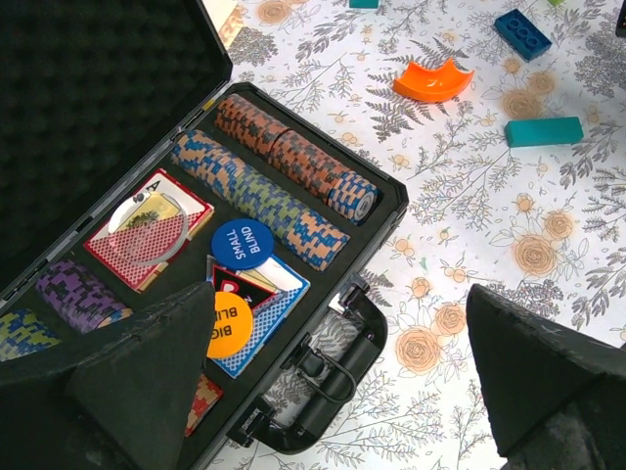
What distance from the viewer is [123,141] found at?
1.258 feet

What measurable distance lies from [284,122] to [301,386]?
23.8 cm

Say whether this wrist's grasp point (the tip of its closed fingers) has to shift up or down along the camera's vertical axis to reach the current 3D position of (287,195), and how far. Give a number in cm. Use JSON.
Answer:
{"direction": "up", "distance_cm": 5.3}

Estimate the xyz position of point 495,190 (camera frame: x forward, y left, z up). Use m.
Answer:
(0.415, -0.186, 0.045)

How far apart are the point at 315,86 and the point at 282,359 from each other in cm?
30.4

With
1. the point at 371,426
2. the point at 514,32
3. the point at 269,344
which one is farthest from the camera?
the point at 514,32

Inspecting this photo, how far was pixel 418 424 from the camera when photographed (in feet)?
1.137

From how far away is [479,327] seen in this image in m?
0.129

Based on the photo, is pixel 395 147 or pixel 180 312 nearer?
pixel 180 312

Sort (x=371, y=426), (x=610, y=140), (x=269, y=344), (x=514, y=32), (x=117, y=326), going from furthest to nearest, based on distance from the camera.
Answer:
1. (x=514, y=32)
2. (x=610, y=140)
3. (x=371, y=426)
4. (x=269, y=344)
5. (x=117, y=326)

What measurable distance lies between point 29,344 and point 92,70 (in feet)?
0.705

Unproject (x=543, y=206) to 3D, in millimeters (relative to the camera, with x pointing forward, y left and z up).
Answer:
(405, -232, 29)

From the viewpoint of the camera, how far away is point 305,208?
0.350 meters

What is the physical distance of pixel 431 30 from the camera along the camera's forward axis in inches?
19.36

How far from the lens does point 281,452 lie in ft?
1.075

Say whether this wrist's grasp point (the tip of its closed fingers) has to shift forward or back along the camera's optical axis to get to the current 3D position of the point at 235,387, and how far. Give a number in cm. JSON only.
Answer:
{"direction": "forward", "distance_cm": 16.9}

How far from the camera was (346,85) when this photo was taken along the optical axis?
472 millimetres

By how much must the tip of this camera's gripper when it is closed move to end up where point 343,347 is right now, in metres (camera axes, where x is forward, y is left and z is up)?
(0.223, -0.019, -0.079)

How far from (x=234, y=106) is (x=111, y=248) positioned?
162 millimetres

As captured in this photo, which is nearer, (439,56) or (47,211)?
(47,211)

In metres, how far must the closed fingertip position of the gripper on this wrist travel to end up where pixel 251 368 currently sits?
0.198

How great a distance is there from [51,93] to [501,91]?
1.406 feet

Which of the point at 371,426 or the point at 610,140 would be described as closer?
the point at 371,426

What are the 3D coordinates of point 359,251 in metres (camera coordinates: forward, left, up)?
(0.348, -0.039, -0.014)

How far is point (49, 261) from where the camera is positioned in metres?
0.362

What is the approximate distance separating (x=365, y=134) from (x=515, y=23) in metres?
0.232

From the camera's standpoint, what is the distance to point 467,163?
428mm
